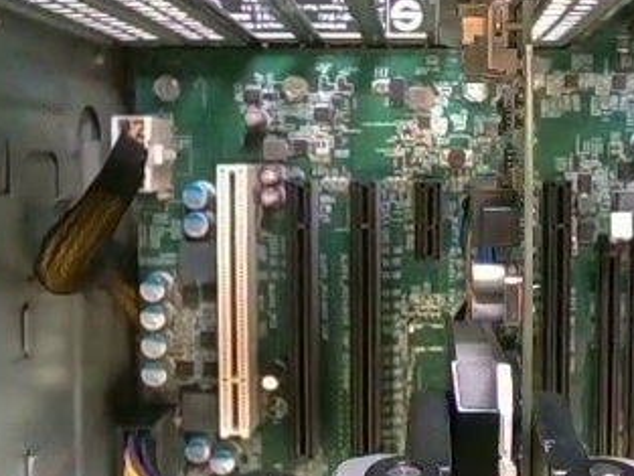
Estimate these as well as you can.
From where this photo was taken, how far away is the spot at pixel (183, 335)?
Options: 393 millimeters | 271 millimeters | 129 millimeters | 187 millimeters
271 millimeters
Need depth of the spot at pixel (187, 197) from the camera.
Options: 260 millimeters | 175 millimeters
260 millimeters
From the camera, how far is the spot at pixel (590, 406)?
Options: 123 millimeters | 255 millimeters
255 millimeters
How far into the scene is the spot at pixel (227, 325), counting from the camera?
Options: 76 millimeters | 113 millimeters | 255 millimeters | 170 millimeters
255 millimeters
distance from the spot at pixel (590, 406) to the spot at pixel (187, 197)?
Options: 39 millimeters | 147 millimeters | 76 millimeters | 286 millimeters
147 millimeters
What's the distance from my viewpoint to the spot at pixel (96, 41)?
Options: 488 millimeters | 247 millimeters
247 millimeters
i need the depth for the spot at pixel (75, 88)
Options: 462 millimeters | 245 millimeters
245 millimeters
